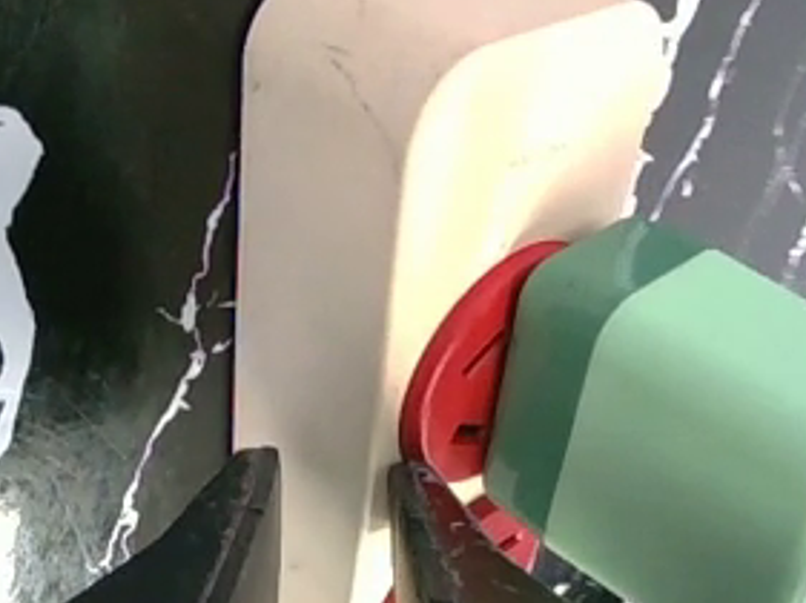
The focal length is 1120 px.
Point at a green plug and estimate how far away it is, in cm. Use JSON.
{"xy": [704, 437], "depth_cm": 12.3}
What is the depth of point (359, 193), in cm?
12.5
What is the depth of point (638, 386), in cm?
12.8
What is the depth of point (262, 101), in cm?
13.0
